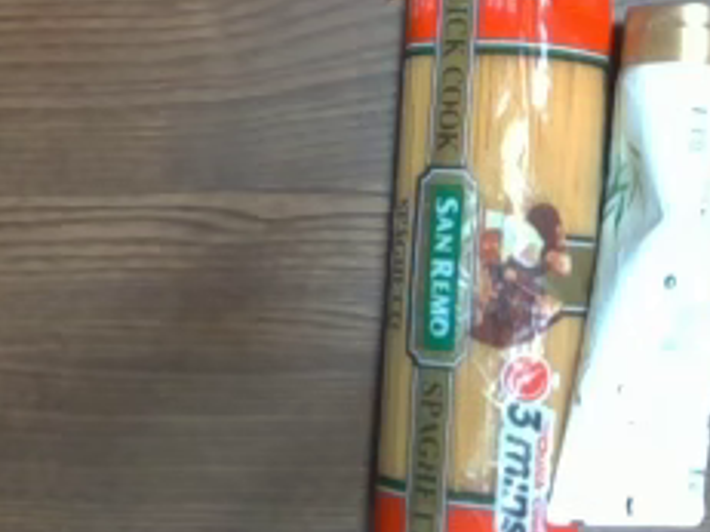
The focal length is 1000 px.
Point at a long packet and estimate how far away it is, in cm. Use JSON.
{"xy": [496, 207], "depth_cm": 40.2}
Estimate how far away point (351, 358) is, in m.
0.437
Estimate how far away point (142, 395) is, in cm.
44.1
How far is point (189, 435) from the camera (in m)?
0.438
